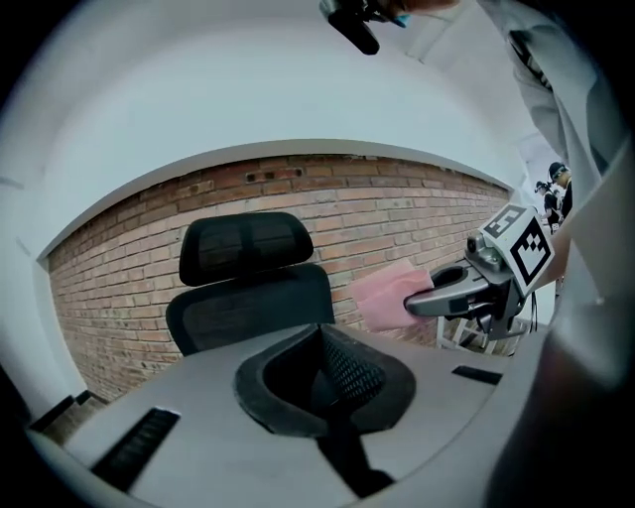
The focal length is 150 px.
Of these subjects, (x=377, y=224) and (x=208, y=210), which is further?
(x=377, y=224)

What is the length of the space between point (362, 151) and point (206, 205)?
74.3cm

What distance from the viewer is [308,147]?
0.536 m

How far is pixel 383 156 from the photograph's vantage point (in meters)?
0.646

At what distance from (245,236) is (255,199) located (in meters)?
0.271

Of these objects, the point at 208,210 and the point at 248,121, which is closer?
the point at 248,121

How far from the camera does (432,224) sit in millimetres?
772

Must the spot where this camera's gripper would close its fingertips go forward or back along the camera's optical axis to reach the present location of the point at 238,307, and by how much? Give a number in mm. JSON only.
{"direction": "forward", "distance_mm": 329}

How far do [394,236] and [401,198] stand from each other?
22.7 cm

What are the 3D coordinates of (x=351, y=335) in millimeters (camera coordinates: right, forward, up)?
(24, 84, -55)

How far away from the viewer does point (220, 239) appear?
371 millimetres

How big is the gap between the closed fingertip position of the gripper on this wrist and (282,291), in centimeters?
43.9

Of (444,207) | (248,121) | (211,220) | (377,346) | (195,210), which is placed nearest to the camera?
(377,346)

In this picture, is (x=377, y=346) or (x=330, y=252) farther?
(x=330, y=252)

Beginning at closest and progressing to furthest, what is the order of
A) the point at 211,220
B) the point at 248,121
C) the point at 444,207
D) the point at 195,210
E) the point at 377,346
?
the point at 377,346, the point at 211,220, the point at 248,121, the point at 195,210, the point at 444,207

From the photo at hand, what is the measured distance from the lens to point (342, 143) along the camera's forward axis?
0.543m

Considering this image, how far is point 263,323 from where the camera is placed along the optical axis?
44.9 cm

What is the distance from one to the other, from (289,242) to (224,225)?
0.645 ft

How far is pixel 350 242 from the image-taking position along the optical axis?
2.173 ft

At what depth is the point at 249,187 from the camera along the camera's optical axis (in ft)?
1.963

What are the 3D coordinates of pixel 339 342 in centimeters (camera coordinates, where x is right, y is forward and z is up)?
(1.5, 8.0, -5.6)

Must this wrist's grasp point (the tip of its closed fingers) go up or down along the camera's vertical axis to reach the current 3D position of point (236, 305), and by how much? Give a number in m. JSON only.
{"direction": "down", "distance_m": 0.130}

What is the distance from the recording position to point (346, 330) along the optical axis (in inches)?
3.71

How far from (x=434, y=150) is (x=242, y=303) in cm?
120.0

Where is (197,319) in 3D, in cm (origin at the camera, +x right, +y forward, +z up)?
(-35.5, 36.3, -21.8)

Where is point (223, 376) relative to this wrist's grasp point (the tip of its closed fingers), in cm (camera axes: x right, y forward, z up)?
(-4.4, -6.7, 0.2)

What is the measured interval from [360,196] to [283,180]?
374 mm
